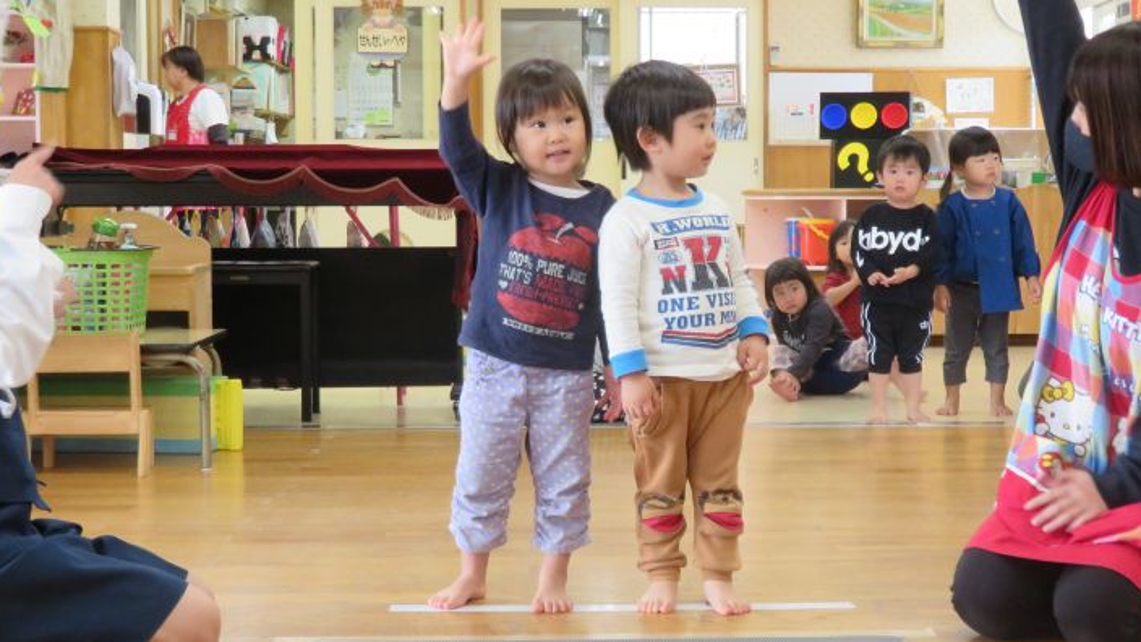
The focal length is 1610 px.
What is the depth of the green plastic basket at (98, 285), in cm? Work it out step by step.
Edges: (54, 250), (153, 251)
Real size ~ 26.3 cm
Apparent size = sqrt((153 - 54)**2 + (251 - 250)**2) = 99 px
Distance from the camera = focal length * real size / apparent size = 1610 * 26.3 / 99 = 427.7 cm
